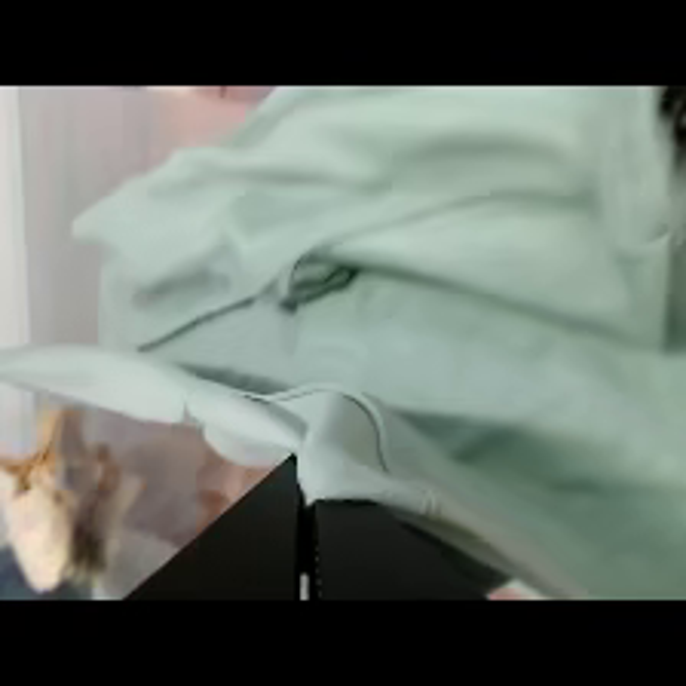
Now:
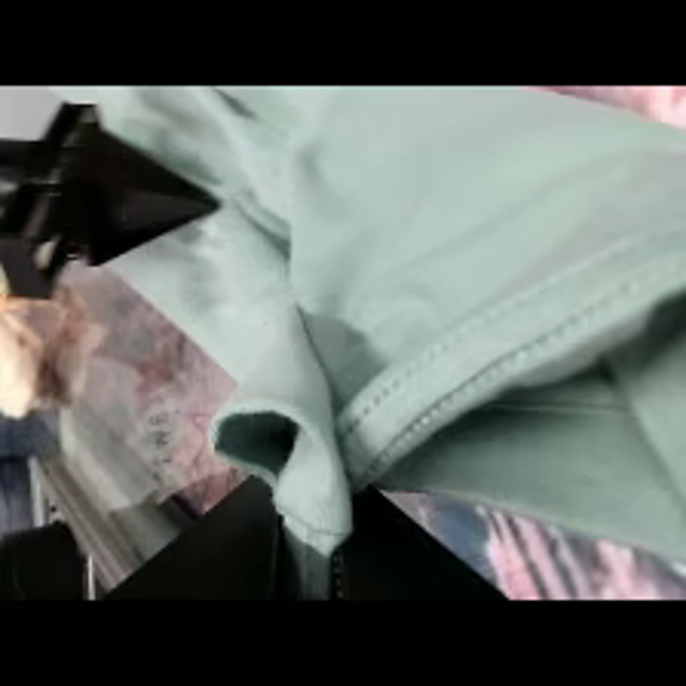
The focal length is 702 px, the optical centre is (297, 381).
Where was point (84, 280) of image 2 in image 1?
[119, 430]
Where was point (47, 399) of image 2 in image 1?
[81, 567]
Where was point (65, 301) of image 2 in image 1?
[101, 457]
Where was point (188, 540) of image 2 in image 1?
on the gripper
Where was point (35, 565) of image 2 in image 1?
out of view
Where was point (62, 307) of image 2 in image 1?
[98, 464]
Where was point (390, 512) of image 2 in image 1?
on the gripper
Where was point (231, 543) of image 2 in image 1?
on the gripper
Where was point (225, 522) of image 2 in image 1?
on the gripper
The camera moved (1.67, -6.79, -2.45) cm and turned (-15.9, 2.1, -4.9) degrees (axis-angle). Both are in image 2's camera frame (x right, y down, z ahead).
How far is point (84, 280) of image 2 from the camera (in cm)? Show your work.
Same point in image 1: (119, 430)
Lens distortion: small
With the camera's turn undone = (119, 430) rotated by (15.9, -2.1, 4.9) degrees = (92, 215)
Parallax in y = 215 - 280 = -65 px
Pixels from centre = 215 - 381 = -166 px
Depth = (focal length * move down - pixels from centre * move ahead) / parallax = (702 * (-6.79) - (-166) * (-2.45)) / (-65) = (-4766.58 - 406.7) / (-65) = -5173.28 / (-65) = 79.6 cm
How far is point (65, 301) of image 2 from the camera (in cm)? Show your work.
Same point in image 1: (101, 457)
Lens distortion: small
With the camera's turn undone = (101, 457) rotated by (15.9, -2.1, 4.9) degrees = (73, 242)
Parallax in y = 242 - 301 = -59 px
Pixels from centre = 242 - 381 = -139 px
Depth = (focal length * move down - pixels from centre * move ahead) / parallax = (702 * (-6.79) - (-139) * (-2.45)) / (-59) = (-4766.58 - 340.55) / (-59) = -5107.13 / (-59) = 86.6 cm
